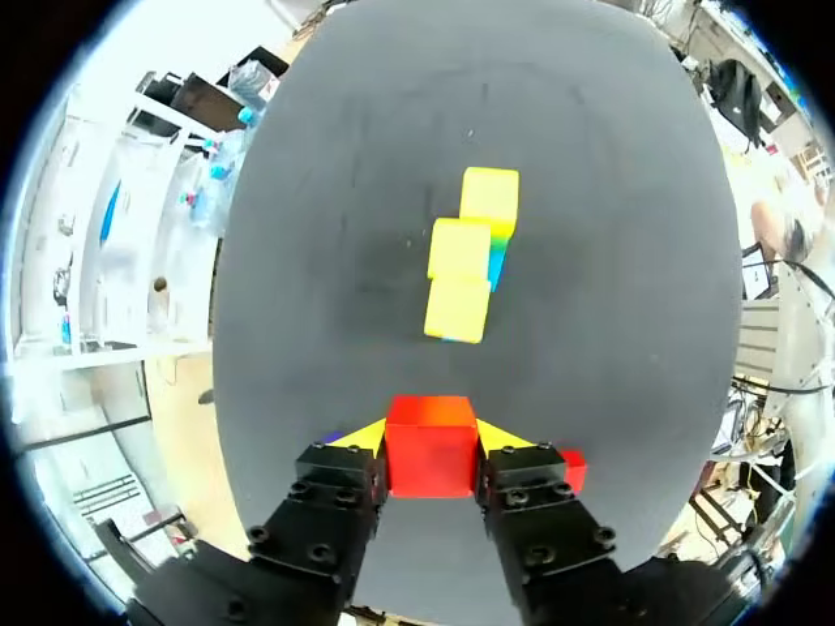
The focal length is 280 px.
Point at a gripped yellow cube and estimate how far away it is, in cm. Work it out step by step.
Position in the image: (459, 248)
Opposite edges: (431, 248), (488, 248)
Size in pixels = 488 - 431 = 57 px
Actual size ~ 3.1 cm
Depth = focal length * actual size / size in pixels = 280 * 3.1 / 57 = 15.2 cm
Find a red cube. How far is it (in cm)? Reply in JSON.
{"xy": [431, 429], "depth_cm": 8.7}
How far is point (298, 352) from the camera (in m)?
0.270
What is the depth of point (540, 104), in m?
0.207
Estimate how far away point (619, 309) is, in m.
0.201
